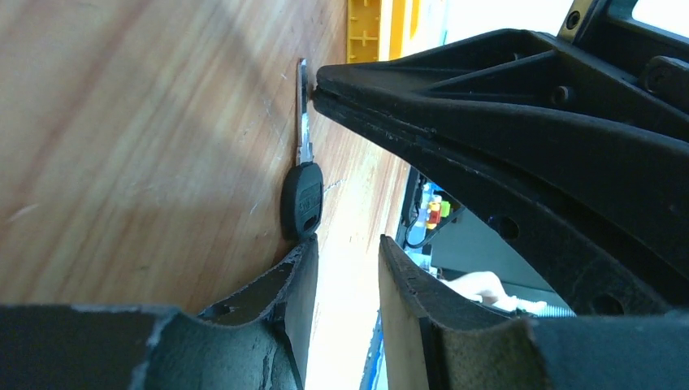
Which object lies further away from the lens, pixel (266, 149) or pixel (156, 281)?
pixel (266, 149)
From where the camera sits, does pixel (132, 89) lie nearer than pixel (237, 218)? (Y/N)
Y
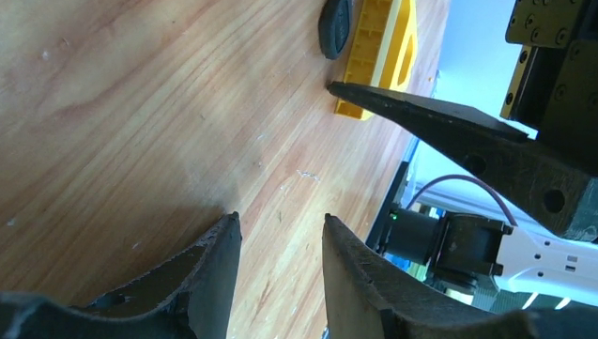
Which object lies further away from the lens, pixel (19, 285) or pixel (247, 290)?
pixel (247, 290)
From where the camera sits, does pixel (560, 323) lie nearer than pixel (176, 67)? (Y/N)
Y
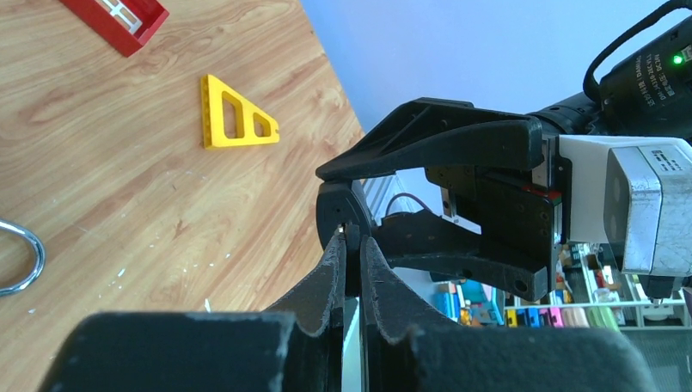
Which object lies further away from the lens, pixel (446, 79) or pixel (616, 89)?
pixel (446, 79)
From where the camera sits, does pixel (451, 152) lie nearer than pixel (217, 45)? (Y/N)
Y
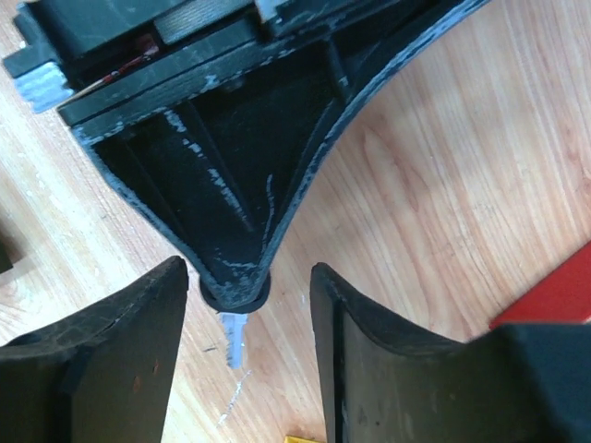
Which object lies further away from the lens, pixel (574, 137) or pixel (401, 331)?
pixel (574, 137)
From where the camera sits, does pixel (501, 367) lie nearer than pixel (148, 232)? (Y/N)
Y
